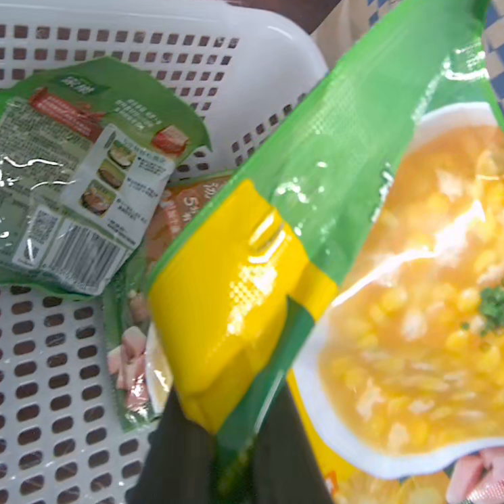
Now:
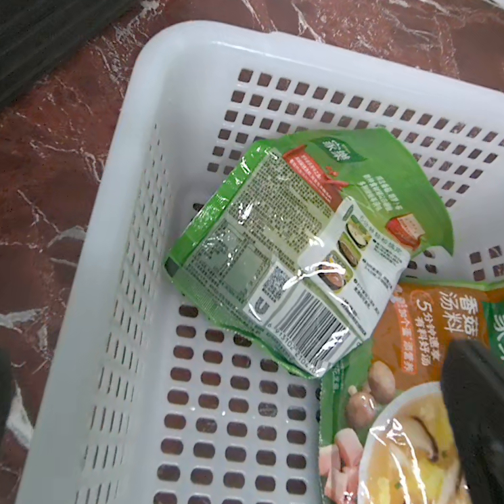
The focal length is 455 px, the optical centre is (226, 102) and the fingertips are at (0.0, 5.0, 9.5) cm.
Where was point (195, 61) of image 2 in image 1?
out of view
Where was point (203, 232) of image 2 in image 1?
out of view
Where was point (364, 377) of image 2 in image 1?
[141, 279]
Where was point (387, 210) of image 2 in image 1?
[149, 127]
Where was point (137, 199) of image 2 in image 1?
out of view
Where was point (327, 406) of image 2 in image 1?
[110, 315]
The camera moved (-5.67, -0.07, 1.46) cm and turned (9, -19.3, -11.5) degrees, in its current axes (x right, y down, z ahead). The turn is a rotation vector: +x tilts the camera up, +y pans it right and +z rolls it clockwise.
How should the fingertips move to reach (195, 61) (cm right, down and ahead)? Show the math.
Match in image 1: out of view, so can't triangulate
Depth ~ 22.3 cm
Right of the camera = (x - centre x) * depth / focal length = (195 - 226) * 22.3 / 455 = -1.5 cm
Down from the camera = (y - centre y) * depth / focal length = (61 - 102) * 22.3 / 455 = -2.0 cm
From the fingertips = (right, down, depth) - fingertips = (-1.5, -2.0, 22.3) - (0.0, 5.0, 9.5) = (-1.5, -7.0, 12.8) cm
Between the fingers? no
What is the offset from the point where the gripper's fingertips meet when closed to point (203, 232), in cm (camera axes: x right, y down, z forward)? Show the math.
Match in image 1: out of view, so can't triangulate
Depth ~ 24.8 cm
Right of the camera ~ -1.3 cm
Down from the camera ~ 6.6 cm
From the fingertips = (right, down, depth) - fingertips = (-1.3, 6.6, 24.8) - (0.0, 5.0, 9.5) = (-1.3, 1.6, 15.3) cm
Between the fingers? no
